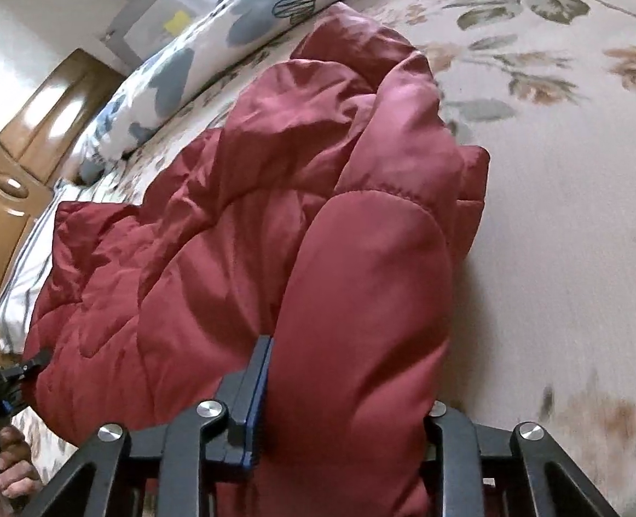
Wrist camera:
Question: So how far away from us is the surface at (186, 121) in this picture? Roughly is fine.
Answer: About 74 centimetres.

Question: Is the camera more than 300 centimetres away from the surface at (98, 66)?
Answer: No.

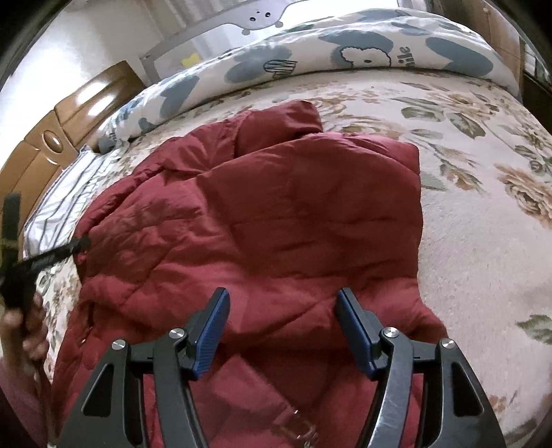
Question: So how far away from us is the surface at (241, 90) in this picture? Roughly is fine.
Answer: About 60 centimetres.

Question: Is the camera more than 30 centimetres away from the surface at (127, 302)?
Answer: No.

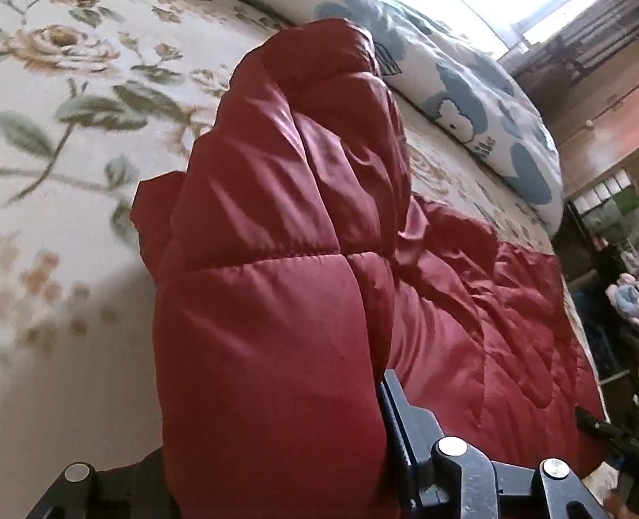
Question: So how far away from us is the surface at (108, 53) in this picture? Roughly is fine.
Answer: About 27 centimetres.

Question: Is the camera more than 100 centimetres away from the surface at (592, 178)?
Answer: Yes.

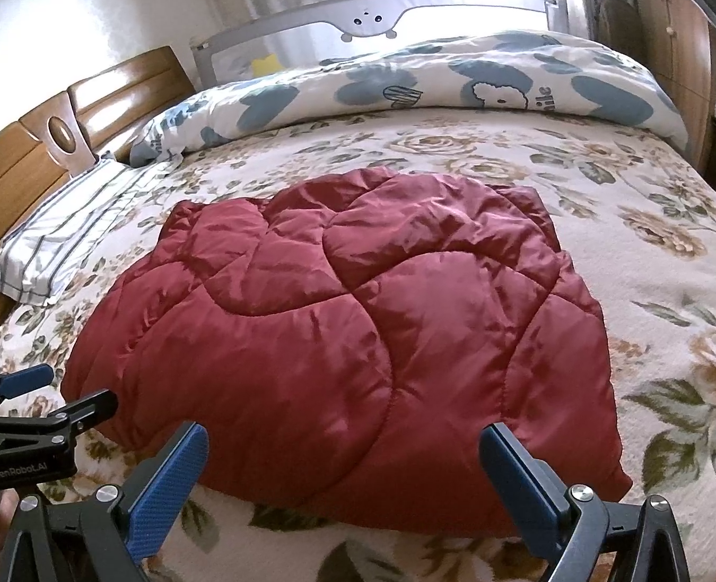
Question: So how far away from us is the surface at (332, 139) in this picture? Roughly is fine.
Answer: About 73 centimetres.

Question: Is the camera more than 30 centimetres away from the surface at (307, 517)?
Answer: No.

